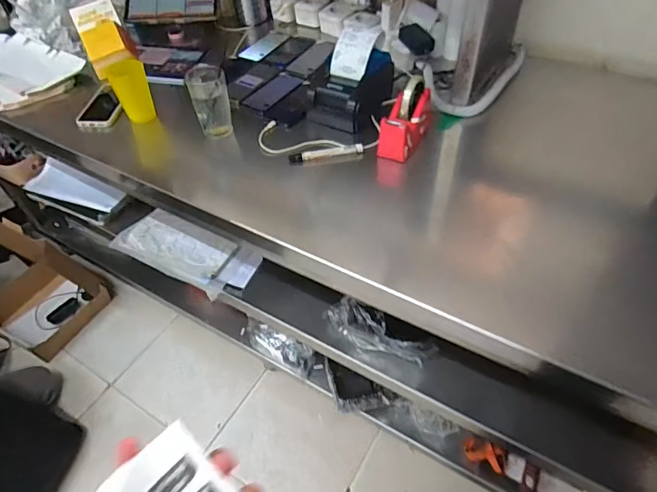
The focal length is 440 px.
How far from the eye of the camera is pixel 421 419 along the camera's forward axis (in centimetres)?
107.4

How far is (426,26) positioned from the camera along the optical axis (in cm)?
100.9

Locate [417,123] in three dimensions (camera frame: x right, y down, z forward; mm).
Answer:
(164, -228, 814)

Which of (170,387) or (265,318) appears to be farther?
(170,387)

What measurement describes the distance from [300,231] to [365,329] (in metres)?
0.643

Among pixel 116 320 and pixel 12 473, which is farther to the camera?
pixel 116 320

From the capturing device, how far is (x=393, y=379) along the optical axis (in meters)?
0.904

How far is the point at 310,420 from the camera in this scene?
1258mm

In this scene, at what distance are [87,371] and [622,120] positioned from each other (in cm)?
166.9

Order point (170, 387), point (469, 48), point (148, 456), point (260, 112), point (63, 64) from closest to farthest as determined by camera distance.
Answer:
point (148, 456), point (469, 48), point (260, 112), point (63, 64), point (170, 387)

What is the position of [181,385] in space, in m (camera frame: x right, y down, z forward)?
(-0.451, 0.428, 1.349)

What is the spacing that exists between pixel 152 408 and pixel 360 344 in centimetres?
76.3

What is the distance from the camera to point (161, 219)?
3.858ft

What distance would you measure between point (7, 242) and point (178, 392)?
0.793 metres

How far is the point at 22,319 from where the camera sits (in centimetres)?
146.9

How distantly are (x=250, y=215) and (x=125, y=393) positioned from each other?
66.3 centimetres

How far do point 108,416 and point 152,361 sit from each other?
19.1 centimetres

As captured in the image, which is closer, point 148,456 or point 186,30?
point 148,456

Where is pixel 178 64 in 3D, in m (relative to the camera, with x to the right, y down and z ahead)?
(-0.378, -0.457, 1.104)

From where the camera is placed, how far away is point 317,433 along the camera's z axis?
4.054 ft

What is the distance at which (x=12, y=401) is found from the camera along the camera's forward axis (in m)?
1.178

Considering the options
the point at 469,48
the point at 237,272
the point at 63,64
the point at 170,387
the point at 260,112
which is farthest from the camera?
the point at 170,387

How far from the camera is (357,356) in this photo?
93.0cm
